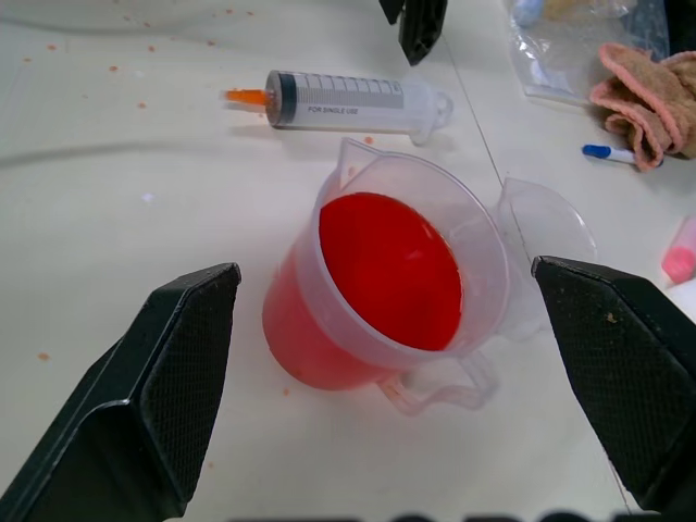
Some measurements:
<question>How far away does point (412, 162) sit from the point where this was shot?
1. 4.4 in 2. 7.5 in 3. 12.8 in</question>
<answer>2.</answer>
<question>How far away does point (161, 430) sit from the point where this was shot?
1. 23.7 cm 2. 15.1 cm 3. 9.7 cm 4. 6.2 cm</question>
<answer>4.</answer>
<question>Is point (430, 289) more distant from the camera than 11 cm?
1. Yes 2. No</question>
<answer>1.</answer>
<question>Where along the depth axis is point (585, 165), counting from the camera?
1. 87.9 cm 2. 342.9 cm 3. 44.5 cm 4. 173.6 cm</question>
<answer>3.</answer>
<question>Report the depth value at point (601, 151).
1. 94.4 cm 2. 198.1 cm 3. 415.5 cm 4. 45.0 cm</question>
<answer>4.</answer>
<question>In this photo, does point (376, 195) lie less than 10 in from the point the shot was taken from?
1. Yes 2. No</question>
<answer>1.</answer>
